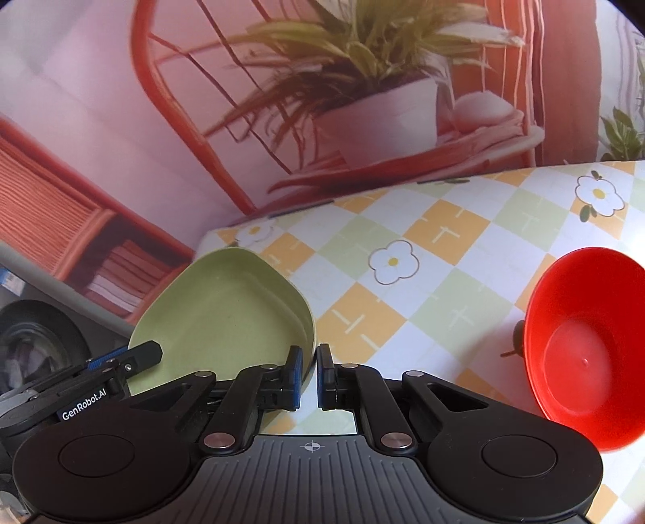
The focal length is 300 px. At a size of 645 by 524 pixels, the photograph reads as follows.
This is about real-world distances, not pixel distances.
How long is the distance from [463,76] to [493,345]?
0.27 metres

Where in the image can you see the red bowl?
[584, 347]

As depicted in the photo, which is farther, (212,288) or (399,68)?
(399,68)

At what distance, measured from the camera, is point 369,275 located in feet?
0.81

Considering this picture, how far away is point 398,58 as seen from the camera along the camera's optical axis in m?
0.22

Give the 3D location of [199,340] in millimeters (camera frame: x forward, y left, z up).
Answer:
(193, 74, -41)

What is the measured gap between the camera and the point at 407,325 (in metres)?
0.21

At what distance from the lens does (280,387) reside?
0.10 meters

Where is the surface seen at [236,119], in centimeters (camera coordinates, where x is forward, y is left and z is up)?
(26.9, 7.3, 16.5)

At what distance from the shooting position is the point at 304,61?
224mm

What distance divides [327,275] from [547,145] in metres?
0.36

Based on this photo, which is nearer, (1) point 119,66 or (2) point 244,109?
(1) point 119,66

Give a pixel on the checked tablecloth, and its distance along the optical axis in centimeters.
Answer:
(423, 250), 23.5 centimeters

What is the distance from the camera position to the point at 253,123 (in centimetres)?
27.9

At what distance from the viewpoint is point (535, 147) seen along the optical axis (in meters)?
0.29

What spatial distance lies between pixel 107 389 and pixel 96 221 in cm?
30.2

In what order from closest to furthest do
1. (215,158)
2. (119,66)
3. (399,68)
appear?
(119,66), (399,68), (215,158)

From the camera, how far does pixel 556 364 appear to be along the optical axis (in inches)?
5.61

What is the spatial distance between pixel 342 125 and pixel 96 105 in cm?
26.3
